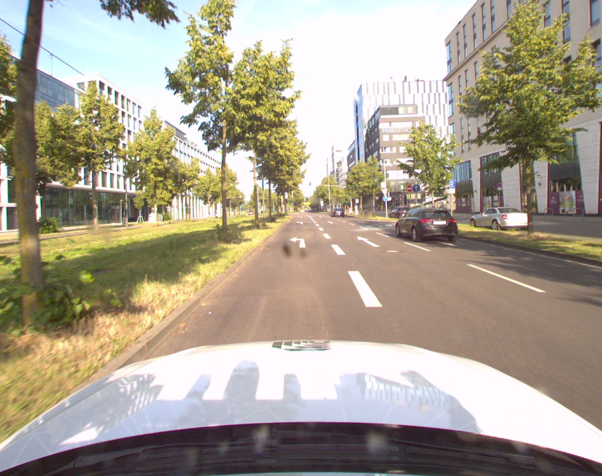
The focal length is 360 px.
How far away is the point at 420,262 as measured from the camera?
9713 millimetres

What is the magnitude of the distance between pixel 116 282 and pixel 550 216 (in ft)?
109

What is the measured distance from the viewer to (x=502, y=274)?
26.4 ft

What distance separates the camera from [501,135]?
45.2ft

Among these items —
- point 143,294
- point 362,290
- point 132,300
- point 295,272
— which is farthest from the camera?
point 295,272

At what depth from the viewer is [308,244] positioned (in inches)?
597

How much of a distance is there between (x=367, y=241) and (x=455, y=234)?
3510mm

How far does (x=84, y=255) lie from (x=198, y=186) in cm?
4103

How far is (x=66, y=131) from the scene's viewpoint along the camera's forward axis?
2239 centimetres

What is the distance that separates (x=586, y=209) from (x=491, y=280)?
2761 cm

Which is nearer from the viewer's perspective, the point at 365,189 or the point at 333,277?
the point at 333,277

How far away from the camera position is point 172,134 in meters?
33.7

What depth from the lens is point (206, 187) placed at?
51.8 meters

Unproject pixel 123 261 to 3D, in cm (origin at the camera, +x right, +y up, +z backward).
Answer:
(-530, -68, -1067)

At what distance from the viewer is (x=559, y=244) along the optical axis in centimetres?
1171

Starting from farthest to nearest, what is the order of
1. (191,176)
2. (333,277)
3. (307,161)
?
(191,176) > (307,161) > (333,277)

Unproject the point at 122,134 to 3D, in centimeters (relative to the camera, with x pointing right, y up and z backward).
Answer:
(-1297, 738, -2496)

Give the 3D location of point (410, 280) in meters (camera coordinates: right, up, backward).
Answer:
(2.24, -0.83, -7.46)

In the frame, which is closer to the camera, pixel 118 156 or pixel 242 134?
pixel 242 134

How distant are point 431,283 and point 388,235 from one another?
1160 centimetres

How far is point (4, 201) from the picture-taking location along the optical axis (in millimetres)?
43947

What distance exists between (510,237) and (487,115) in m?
5.31
